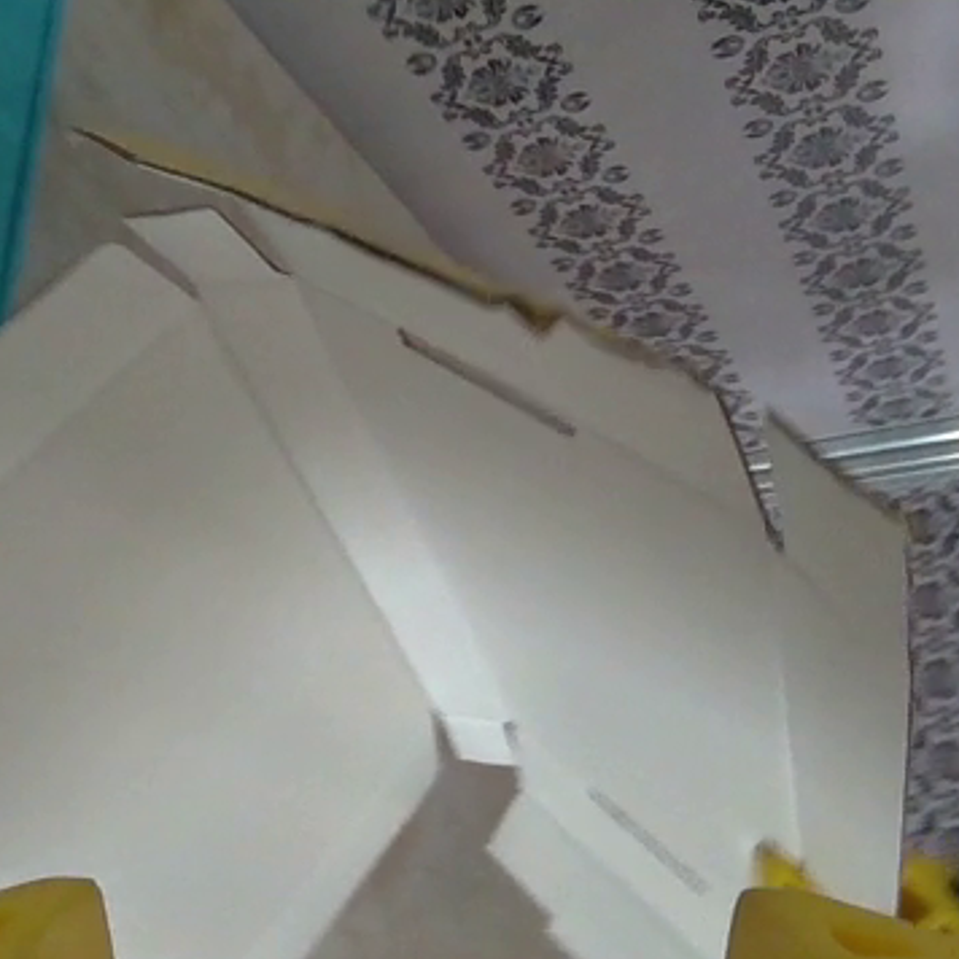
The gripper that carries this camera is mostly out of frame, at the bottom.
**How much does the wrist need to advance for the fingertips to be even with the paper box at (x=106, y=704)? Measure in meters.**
Approximately 0.157 m.

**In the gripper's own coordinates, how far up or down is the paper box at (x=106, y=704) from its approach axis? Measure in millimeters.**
Down by 83 mm.

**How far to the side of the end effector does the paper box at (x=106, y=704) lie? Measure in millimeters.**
Left by 80 mm.

